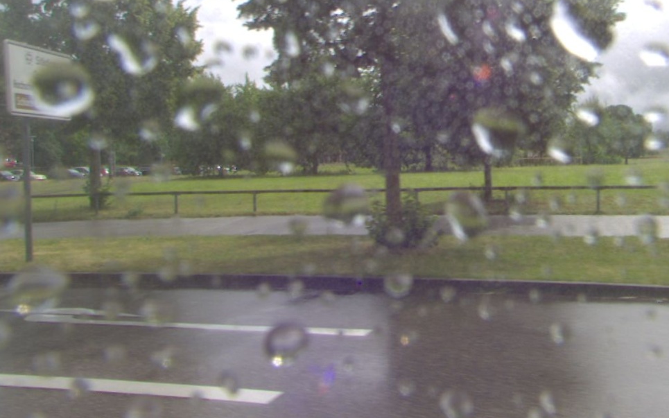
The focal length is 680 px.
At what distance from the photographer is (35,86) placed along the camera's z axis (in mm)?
11711

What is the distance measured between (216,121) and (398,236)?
45.8 metres

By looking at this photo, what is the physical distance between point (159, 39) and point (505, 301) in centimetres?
1673

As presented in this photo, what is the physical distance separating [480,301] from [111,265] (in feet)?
18.2

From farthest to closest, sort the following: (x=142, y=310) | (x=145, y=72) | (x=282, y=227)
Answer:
(x=145, y=72) > (x=282, y=227) > (x=142, y=310)

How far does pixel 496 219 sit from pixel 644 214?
3484 mm

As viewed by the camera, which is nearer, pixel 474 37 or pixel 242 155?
pixel 474 37

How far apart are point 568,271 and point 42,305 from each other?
6.53 meters

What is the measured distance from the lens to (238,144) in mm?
56376

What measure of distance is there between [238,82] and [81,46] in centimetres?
3686

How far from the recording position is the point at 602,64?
56.2ft

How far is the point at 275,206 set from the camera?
2072 cm

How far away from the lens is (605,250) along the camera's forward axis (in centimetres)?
1074

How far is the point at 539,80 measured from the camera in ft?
39.1

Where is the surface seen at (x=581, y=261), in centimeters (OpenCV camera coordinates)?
(368, 76, 984)

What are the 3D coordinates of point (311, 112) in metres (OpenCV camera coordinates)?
(-1.65, -7.02, 51.60)

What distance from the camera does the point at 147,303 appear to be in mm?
8086

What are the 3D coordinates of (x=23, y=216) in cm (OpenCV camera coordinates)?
(-874, 19, 2024)

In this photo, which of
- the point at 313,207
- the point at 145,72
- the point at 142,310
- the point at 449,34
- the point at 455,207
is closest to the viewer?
the point at 142,310

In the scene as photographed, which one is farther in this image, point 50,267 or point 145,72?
point 145,72

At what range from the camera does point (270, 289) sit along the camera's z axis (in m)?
9.22

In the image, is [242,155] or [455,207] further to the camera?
[242,155]

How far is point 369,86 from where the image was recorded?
46.8 meters
